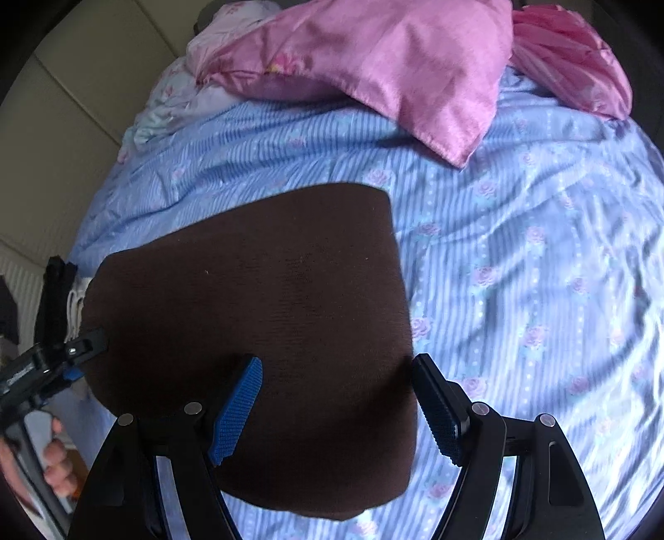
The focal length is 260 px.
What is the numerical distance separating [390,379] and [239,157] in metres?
0.281

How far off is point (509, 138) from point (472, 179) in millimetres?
88

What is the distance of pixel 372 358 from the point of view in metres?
0.109

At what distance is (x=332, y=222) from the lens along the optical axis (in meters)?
0.128

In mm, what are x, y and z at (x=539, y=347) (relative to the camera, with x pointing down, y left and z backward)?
(48, -154, -140)

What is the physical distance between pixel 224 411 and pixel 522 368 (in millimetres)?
188

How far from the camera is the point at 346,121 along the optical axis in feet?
0.730

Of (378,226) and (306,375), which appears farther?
(378,226)

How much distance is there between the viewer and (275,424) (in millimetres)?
101

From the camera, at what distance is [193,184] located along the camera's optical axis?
11.64 inches

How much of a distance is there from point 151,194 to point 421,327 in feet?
1.403

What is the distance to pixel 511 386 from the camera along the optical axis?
13.8 cm

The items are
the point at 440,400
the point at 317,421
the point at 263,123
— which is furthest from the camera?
the point at 263,123

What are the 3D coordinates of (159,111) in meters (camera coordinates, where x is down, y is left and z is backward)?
(-0.493, 0.502, -0.465)

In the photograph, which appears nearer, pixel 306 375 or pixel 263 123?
pixel 306 375

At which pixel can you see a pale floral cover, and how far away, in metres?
[182, 92], 0.465 metres

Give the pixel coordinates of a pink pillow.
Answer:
(394,62)

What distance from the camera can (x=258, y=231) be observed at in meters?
0.126

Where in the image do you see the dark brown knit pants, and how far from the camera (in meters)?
(269, 299), 0.116 meters

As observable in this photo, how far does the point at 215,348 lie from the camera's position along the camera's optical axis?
0.112 m

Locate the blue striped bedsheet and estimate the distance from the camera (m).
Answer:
[519, 258], 0.164 m
